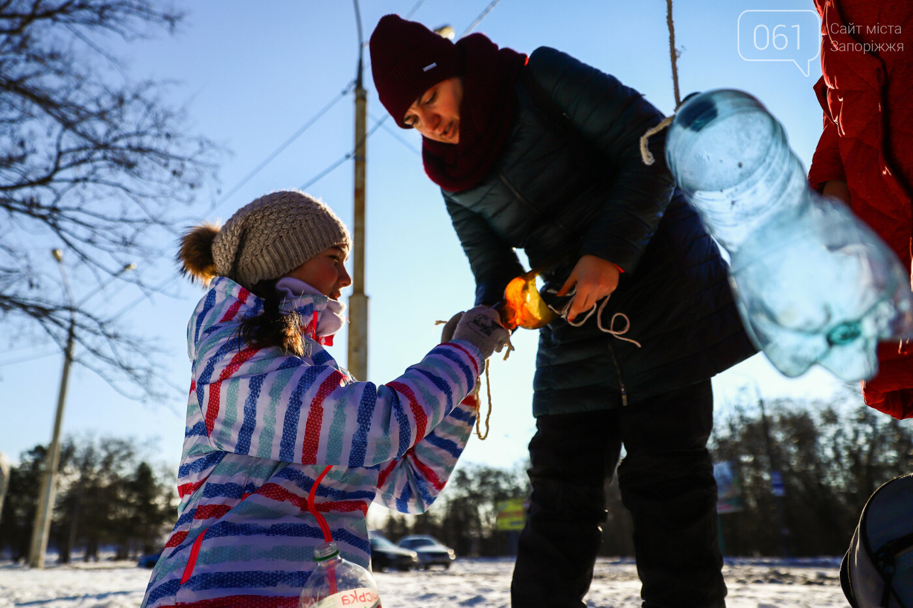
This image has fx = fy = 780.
**Actual length of the fur pompom at (198, 253), please.**
0.10 m

**Tell me how wide the quilted jacket sleeve at (322, 405) is.**
0.13 m

**Determine the length of the quilted jacket sleeve at (322, 405).**
0.39 m

**Depth of the quilted jacket sleeve at (322, 405) from the viewer?**
1.04 m

**How far back from the lens is the maroon knit scarf at (477, 116)?**
1.36 m

**nearer the camera? the fur pompom at (198, 253) or the white drawstring cord at (598, 318)**
The white drawstring cord

